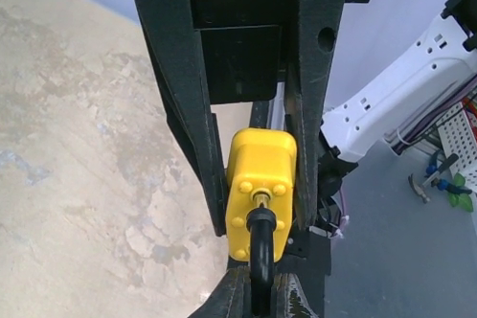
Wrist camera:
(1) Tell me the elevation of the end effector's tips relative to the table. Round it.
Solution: 34 centimeters.
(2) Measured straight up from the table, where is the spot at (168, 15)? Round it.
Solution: 37 centimeters.
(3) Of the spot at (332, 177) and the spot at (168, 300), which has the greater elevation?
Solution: The spot at (332, 177).
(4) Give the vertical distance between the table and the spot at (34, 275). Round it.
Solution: 0 centimeters.
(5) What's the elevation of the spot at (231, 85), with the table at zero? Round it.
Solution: 32 centimeters.
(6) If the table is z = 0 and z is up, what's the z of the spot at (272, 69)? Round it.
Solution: 34 centimeters.
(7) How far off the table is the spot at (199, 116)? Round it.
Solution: 34 centimeters.
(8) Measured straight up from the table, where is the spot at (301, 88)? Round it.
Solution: 36 centimeters.
